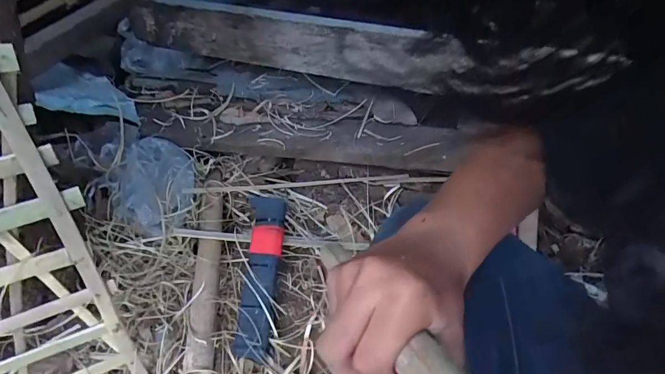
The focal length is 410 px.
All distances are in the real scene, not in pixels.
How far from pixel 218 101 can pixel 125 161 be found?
259 mm

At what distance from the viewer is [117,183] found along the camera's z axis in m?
0.848

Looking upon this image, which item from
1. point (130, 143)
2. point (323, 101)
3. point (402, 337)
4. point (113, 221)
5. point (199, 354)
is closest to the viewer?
point (402, 337)

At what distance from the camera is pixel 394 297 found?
20.4 centimetres

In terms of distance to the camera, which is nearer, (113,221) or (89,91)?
(113,221)

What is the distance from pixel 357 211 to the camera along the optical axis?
3.086 ft

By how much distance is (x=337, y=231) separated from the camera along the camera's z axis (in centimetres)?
91.6

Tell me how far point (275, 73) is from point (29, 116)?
27.42 inches

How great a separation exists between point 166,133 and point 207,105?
122 millimetres

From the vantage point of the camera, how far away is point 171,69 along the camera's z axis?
3.569 ft

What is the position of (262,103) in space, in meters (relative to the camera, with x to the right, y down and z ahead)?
(-0.176, -0.210, 1.037)

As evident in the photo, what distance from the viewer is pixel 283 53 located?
86.3 centimetres

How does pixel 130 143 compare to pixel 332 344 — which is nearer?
pixel 332 344

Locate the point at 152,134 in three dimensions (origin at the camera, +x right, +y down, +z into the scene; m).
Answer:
(-0.427, -0.126, 0.984)

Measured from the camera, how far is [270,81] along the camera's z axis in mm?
1086

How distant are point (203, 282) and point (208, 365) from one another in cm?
13.8

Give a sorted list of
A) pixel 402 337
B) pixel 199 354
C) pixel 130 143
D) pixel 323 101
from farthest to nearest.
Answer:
pixel 323 101 > pixel 130 143 > pixel 199 354 > pixel 402 337

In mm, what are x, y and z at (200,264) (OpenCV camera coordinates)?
(-237, 140, 741)

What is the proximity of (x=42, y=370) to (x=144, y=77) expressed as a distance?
726 mm

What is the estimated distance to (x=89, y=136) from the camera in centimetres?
94.6

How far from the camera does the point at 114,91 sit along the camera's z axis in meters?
0.992

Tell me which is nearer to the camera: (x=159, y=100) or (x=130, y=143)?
(x=130, y=143)

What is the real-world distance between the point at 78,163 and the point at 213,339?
0.535 m
